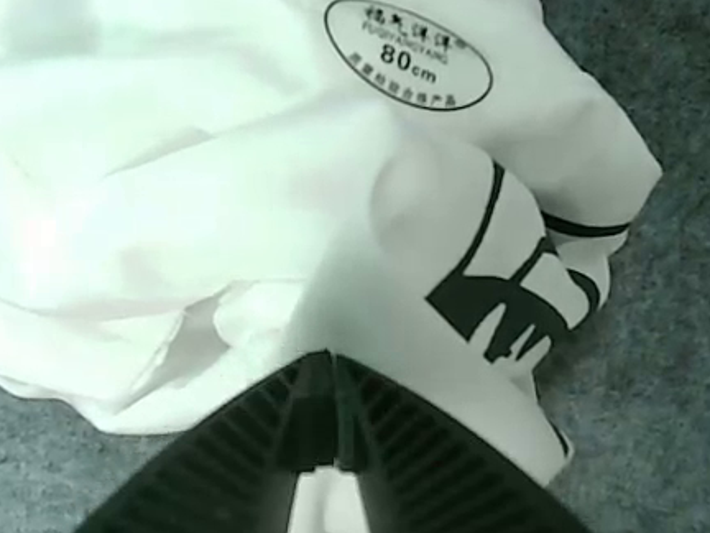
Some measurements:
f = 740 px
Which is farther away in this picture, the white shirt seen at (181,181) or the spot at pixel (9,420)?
Of the white shirt seen at (181,181) and the spot at pixel (9,420), the more distant from the viewpoint is the spot at pixel (9,420).
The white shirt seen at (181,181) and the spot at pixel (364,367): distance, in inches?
The distance separating the white shirt seen at (181,181) and the spot at pixel (364,367) is roughly 1.8in.
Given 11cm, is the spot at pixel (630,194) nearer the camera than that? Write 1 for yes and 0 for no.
0
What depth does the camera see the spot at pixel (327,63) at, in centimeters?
From the lens, the spot at pixel (327,63) is about 12.4cm away.
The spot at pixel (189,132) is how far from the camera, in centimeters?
The spot at pixel (189,132) lies at roughly 13.3cm from the camera.
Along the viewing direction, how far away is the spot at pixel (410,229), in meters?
Looking through the camera, the spot at pixel (410,229) is about 0.121m away.
